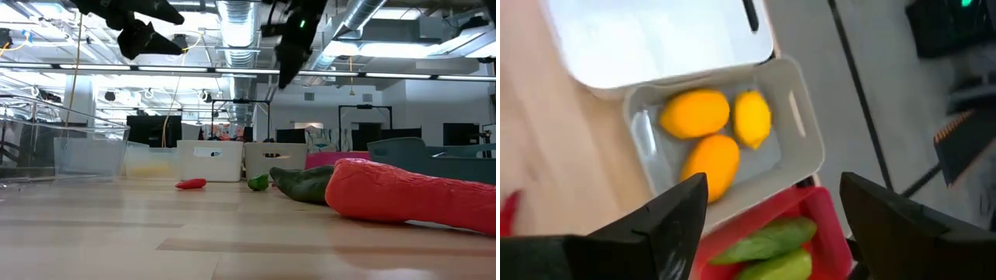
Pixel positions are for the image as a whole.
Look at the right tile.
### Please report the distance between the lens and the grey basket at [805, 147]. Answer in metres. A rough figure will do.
Estimated at 0.3 m.

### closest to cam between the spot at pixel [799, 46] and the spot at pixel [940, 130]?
The spot at pixel [799, 46] is nearer the lens.

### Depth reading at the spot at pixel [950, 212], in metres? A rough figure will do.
2.2 m or so.

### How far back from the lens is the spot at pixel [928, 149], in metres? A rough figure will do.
Approximately 2.1 m.

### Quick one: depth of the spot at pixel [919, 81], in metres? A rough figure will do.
Roughly 2.2 m from the viewpoint.

